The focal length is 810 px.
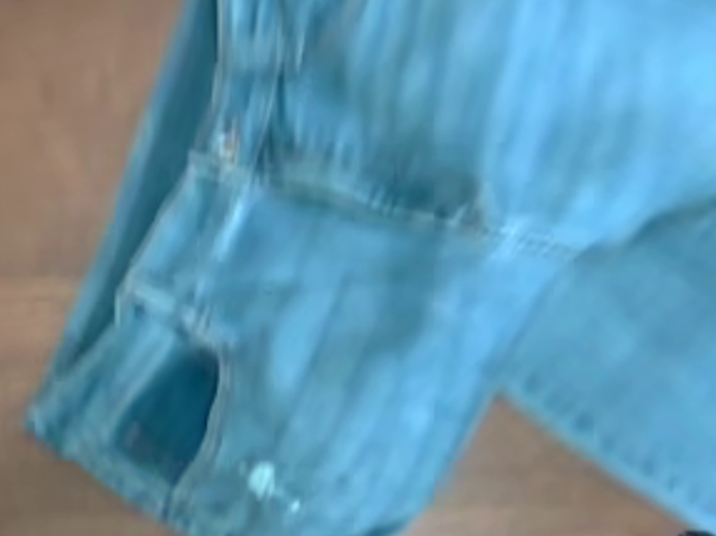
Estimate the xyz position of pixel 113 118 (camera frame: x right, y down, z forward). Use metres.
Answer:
(-0.150, -0.092, 0.485)

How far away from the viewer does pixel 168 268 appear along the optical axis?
18.01 inches

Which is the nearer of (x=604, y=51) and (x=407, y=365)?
(x=407, y=365)

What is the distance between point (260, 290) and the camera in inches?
17.74

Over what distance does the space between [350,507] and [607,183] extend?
0.21m

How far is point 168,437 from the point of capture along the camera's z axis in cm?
44.9

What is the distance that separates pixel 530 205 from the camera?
1.387 feet

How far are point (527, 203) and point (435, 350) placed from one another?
88 mm

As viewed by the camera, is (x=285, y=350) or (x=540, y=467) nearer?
(x=285, y=350)

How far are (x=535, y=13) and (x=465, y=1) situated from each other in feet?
0.13

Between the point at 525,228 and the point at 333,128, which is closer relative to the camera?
the point at 525,228

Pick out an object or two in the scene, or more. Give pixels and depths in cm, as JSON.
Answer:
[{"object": "jeans", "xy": [477, 297], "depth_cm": 42.4}]

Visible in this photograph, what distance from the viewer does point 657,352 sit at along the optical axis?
1.687ft

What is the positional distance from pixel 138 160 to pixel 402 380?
0.679 feet

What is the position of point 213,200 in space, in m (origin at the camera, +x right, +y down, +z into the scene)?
(-0.085, -0.039, 0.467)

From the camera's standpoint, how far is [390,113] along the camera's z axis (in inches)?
17.99

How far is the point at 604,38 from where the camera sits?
0.47m

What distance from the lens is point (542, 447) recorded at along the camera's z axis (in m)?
0.49
